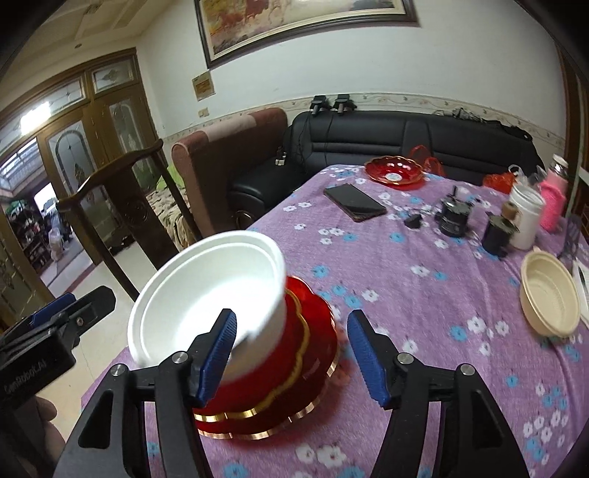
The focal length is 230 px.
- The white foam bowl near x=210, y=291 to the red dish near x=394, y=170, how far, in inches?
- 22.7 inches.
- What is the depth value of the purple flowered cloth near x=405, y=279, in inches?
- 11.3 inches.
- the depth at the spot at x=285, y=168, in inches?
- 57.0 inches.
- Could you check if the red dish near x=394, y=170 is closer to the camera than 50 inches? Yes or no?
- Yes.
